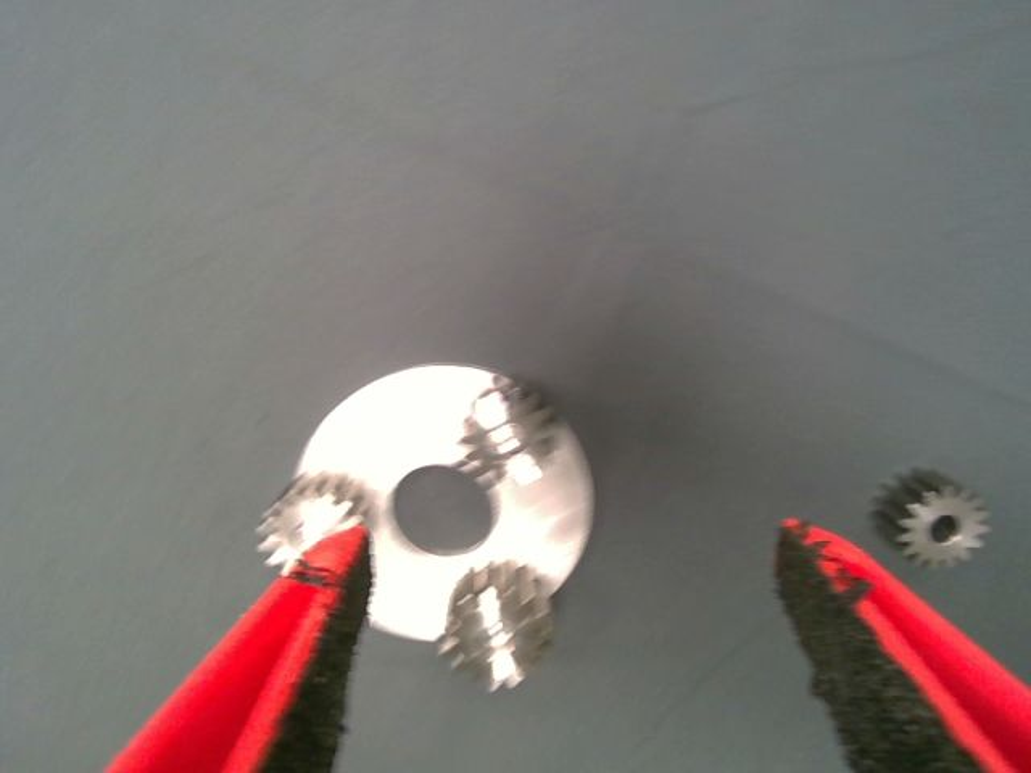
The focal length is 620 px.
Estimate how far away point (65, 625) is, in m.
0.288
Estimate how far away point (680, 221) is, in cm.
26.8
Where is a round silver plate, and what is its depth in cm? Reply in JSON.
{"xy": [403, 425], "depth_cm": 27.2}
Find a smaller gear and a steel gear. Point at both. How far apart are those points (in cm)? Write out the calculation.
Smaller gear: pixel (319, 506), depth ≈ 25.9 cm
Steel gear: pixel (500, 628), depth ≈ 27.9 cm
Difference in the image plane ≈ 9.6 cm
Depth difference = 27.9 - 25.9 = 2.0 cm
Total distance = √(difference in the image plane² + depth difference²) = √(9.6² + 2.0²) = 9.8 cm
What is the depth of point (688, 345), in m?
0.279
